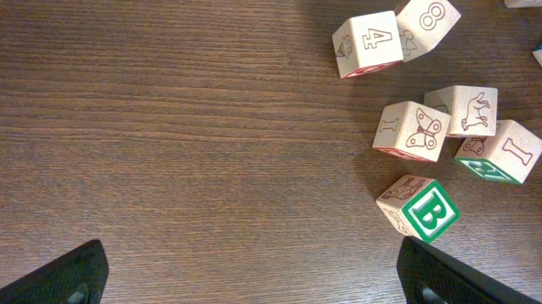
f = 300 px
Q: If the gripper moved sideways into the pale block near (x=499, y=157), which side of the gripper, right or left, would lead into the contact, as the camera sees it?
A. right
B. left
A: A
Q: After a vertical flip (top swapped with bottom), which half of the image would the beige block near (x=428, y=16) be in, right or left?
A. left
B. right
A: B
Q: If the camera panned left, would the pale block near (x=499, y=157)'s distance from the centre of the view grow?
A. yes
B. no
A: A
